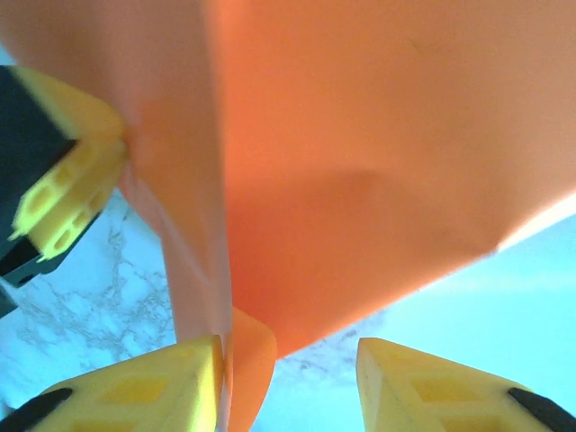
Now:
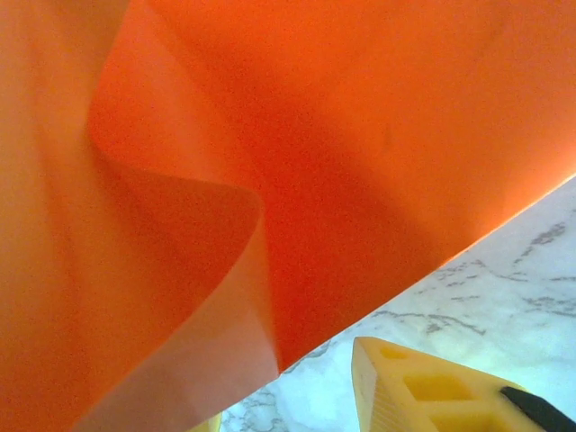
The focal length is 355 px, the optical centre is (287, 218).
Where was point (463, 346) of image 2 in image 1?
[317, 376]
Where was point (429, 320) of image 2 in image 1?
[301, 363]
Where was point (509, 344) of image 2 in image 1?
[337, 376]
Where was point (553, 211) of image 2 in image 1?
[352, 325]
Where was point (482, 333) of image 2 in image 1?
[325, 371]
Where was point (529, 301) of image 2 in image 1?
[344, 359]
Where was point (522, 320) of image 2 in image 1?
[341, 367]
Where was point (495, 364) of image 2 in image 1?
[331, 385]
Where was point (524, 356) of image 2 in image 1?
[342, 382]
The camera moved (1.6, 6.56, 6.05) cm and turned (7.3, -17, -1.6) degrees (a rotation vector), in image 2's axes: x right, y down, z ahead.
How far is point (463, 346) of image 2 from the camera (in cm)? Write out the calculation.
Match in image 1: (317, 376)
Lens distortion: small
Without the rotation = (317, 376) rotated by (-7.3, 17, 1.6) degrees = (430, 451)
Shift in y = 451 - 346 = 105 px
Pixels from centre = 451 - 218 = 233 px
Depth = (focal length * move down - pixels from centre * move ahead) / shift = (355 * 6.56 - 233 * 6.05) / 105 = (2328.8 - 1409.65) / 105 = 919.15 / 105 = 8.8 cm
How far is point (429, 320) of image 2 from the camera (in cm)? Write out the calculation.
Match in image 1: (301, 363)
Lens distortion: small
Without the rotation = (301, 363) rotated by (-7.3, 17, 1.6) degrees = (410, 432)
Shift in y = 432 - 320 = 112 px
Pixels from centre = 432 - 218 = 214 px
Depth = (focal length * move down - pixels from centre * move ahead) / shift = (355 * 6.56 - 214 * 6.05) / 112 = (2328.8 - 1294.7) / 112 = 1034.1 / 112 = 9.2 cm
